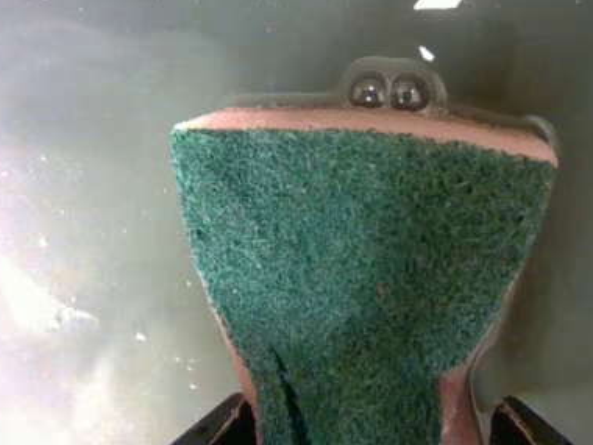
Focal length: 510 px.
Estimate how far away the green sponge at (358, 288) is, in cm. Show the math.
True size: about 4.5 cm
Edge pixels: (205, 288), (512, 288)
Size in the image = 512 - 205 = 307 px
Depth = focal length * true size / size in the image = 510 * 4.5 / 307 = 7.5 cm
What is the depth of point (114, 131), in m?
0.10
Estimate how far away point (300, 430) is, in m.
0.08
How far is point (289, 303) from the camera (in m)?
0.07
